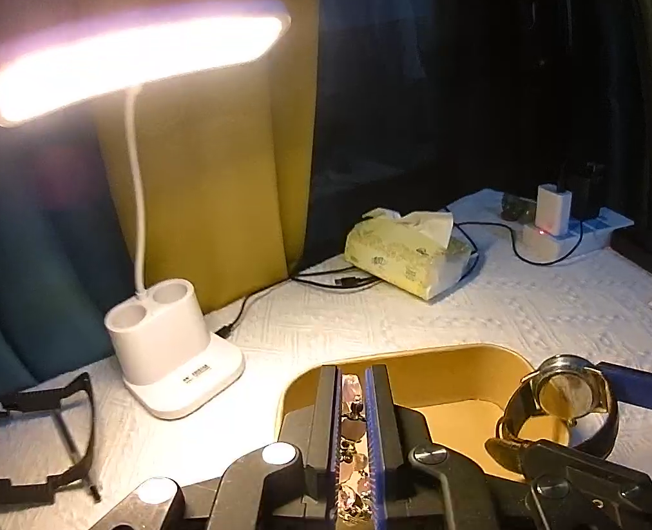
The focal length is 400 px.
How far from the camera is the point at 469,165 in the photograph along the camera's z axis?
0.698 meters

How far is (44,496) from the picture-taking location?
20.4 cm

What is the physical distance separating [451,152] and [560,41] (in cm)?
55.8

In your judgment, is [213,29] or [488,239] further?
[488,239]

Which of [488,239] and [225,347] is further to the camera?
[488,239]

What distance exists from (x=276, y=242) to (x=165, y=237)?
0.131 m

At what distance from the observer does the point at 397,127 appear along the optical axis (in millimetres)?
578

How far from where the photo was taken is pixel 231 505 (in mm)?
63

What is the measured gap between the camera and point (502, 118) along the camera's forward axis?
2.552ft

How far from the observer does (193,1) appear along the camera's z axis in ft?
0.884

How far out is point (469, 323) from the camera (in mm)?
369

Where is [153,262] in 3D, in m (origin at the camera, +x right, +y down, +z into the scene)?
(-0.175, -0.003, 0.374)

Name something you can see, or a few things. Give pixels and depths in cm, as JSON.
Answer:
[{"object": "watch", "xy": [565, 408], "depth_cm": 17.3}]

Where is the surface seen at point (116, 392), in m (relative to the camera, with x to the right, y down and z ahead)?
(-0.199, 0.119, 0.324)

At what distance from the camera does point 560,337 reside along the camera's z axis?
1.073 feet

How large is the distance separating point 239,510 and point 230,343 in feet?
1.037

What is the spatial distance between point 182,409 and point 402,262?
256 millimetres

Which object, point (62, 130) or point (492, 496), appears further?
point (62, 130)
